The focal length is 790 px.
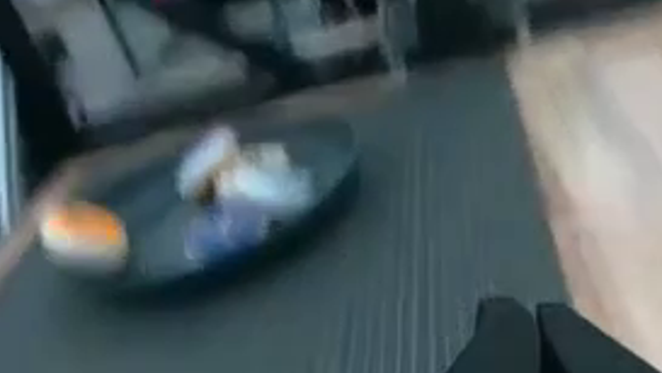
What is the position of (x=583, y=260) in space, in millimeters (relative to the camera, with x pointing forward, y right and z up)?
(346, 114, -33)

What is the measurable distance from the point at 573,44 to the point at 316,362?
356 millimetres

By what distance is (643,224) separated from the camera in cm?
35.4

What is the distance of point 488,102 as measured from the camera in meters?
0.541

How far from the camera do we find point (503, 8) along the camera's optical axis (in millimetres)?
640

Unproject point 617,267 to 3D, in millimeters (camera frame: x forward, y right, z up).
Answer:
(334, 125, -36)

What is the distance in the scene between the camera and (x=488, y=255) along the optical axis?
375 mm

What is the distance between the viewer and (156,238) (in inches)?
20.15

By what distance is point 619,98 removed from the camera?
0.479 meters

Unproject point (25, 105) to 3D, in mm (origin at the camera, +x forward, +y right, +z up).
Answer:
(683, -240, 65)

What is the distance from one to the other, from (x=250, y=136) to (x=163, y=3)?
173mm

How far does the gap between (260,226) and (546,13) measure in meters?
0.326

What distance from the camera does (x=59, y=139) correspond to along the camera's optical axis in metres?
0.697

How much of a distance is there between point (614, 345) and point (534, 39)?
0.569 metres

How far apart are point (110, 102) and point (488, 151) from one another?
39.9cm

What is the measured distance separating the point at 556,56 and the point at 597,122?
0.425ft

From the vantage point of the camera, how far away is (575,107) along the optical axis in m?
0.488

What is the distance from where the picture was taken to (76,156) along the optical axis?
705mm
